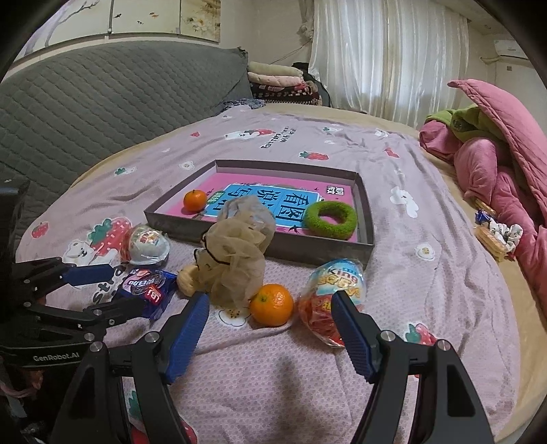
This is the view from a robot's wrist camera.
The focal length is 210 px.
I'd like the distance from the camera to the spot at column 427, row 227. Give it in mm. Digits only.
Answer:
283
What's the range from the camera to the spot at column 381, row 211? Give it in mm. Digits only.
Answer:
309
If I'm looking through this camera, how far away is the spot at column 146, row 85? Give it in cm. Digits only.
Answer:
64.4
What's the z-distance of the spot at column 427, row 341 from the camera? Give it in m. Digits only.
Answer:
0.147
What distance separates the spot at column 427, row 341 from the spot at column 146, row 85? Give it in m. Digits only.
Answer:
1.204
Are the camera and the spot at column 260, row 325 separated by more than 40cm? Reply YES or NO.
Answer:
NO
